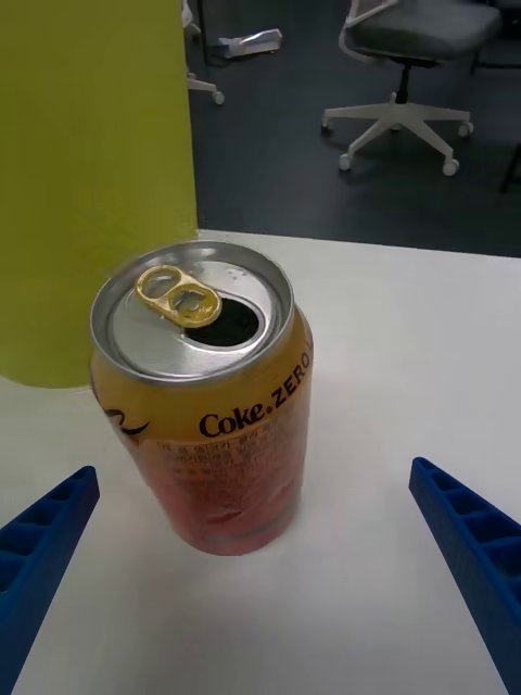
Set the gripper width for the can at (206, 401): how wide is it? 6.0 cm.
